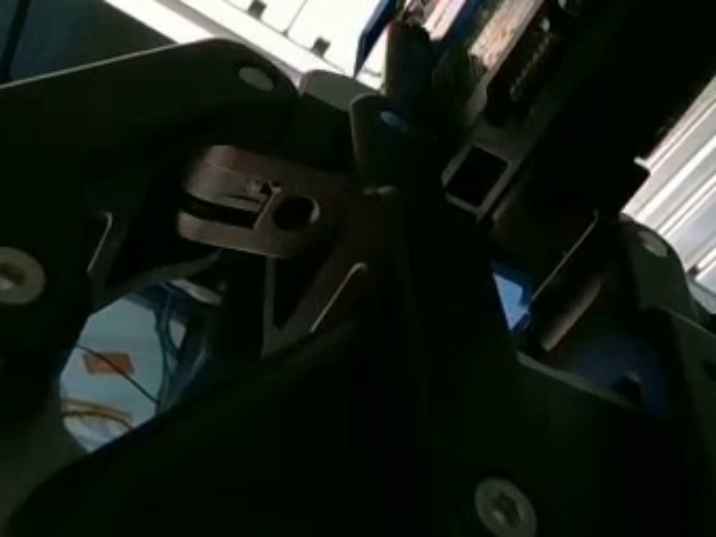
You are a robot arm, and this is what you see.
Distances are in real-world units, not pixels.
Between point (x=506, y=519) and point (x=64, y=487), what's the distance?
around 0.034 meters
Which is at less depth: point (x=449, y=112) or point (x=226, y=449)?
point (x=226, y=449)
Based on this photo, what's the distance between point (x=13, y=167) and point (x=495, y=392)?
around 0.053 meters
Which is further into the scene, point (x=64, y=487) or point (x=13, y=167)?
point (x=13, y=167)
Range to point (x=495, y=392)?
around 0.080 meters
